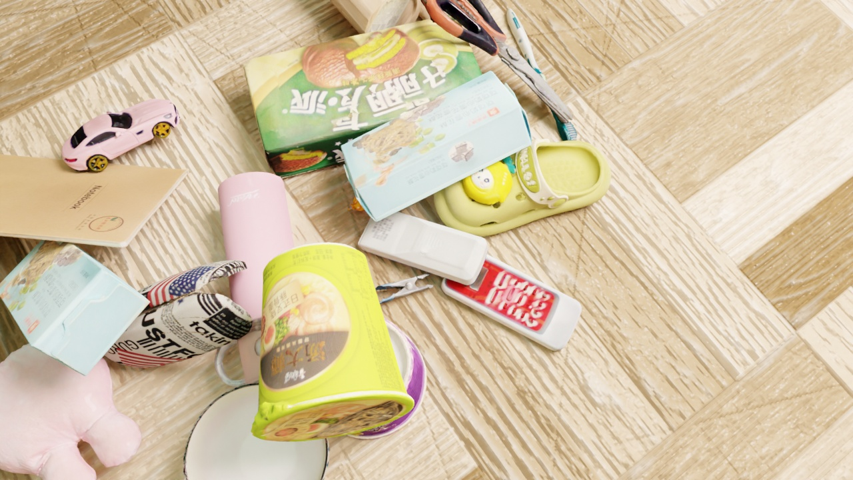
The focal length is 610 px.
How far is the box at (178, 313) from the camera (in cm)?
54.7
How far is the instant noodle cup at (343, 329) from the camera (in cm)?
44.9
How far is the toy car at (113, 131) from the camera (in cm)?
63.6
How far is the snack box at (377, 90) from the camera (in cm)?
65.1
